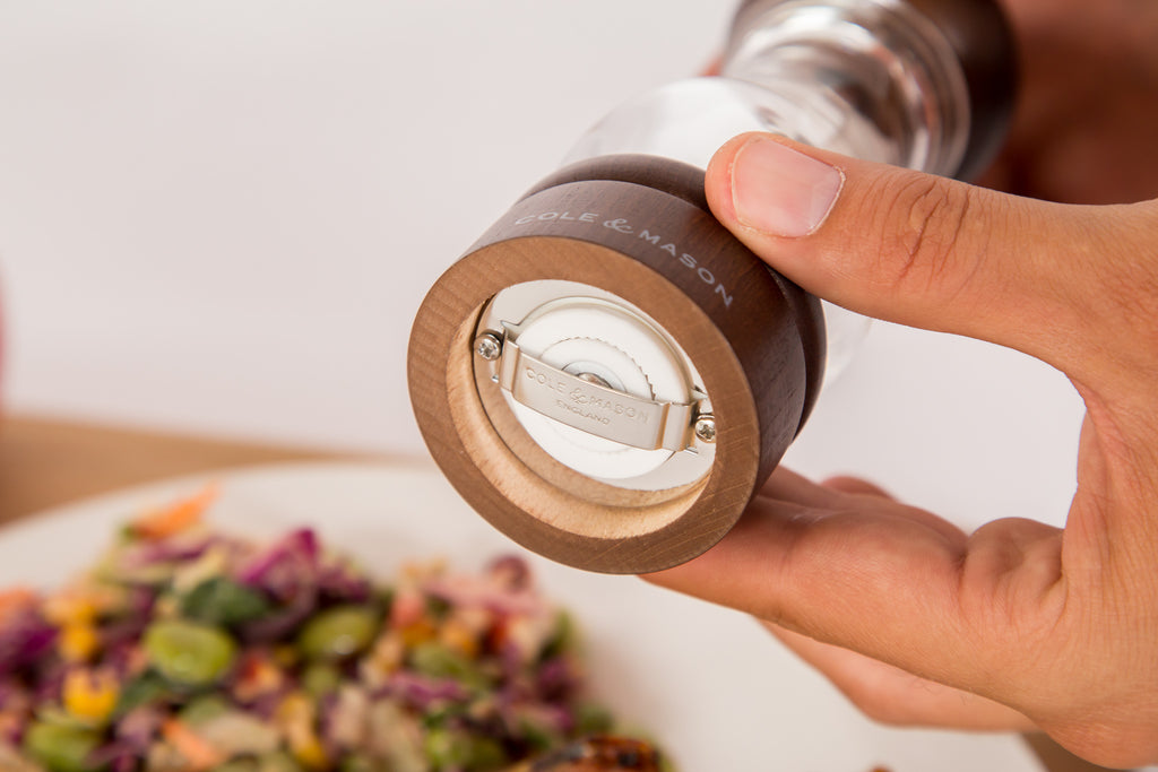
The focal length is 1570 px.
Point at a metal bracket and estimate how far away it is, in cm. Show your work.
Location: (593, 402)
Opposite edges: (495, 371), (690, 440)
Size in pixels = √((690 - 495)² + (440 - 371)²) = 207 px
Real size ≈ 3.1 cm
Depth = focal length × real size / size in pixels = 1570 × 3.1 / 207 = 23.5 cm
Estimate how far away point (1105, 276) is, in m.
0.229
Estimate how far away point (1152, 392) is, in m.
0.234
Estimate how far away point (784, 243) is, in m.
0.235
